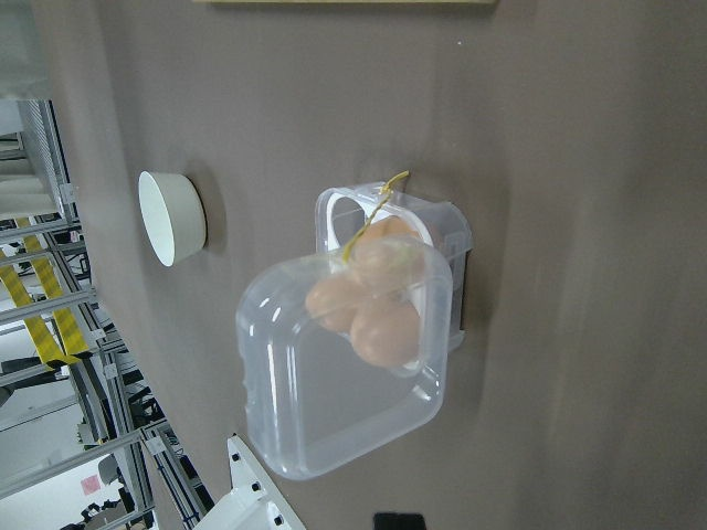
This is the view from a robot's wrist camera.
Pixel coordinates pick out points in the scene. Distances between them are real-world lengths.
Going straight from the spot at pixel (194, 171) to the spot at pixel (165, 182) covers 36 millimetres.
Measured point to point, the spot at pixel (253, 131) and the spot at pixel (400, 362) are 298 millimetres apart.
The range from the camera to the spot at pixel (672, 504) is 223 millimetres.
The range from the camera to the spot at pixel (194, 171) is 607 millimetres.
